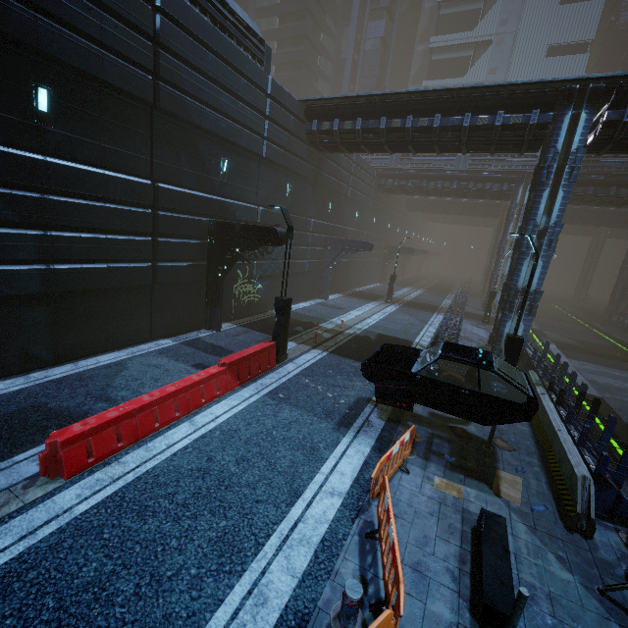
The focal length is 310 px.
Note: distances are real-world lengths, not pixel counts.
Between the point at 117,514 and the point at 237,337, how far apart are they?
929 centimetres

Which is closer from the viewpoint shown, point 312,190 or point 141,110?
point 141,110

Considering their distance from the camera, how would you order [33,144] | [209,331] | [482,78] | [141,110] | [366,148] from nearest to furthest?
[33,144], [141,110], [209,331], [366,148], [482,78]

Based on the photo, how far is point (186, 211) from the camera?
1245 cm

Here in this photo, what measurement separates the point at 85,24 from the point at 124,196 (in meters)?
4.30

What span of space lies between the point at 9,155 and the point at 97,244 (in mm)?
2819

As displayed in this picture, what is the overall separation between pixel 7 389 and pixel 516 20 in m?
66.6

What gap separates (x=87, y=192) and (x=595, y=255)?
6279 centimetres

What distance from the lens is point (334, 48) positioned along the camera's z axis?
4728cm

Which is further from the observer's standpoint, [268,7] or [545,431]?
[268,7]

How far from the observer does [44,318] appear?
9117mm

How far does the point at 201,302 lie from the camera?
47.3ft

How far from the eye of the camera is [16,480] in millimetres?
5566

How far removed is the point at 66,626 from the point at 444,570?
201 inches

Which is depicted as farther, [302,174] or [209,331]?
[302,174]

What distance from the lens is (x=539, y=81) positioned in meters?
13.0

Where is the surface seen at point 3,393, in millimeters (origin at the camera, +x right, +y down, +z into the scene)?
(-7824, 2015, 7910)

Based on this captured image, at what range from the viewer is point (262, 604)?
13.6ft

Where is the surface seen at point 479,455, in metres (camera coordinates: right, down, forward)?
(4.15, 3.56, 7.89)

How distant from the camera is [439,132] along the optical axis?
15523 mm

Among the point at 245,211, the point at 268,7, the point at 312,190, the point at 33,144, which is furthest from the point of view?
the point at 268,7

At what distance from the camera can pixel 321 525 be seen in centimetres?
542

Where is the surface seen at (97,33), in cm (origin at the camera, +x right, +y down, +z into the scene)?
(-592, -767, 859)
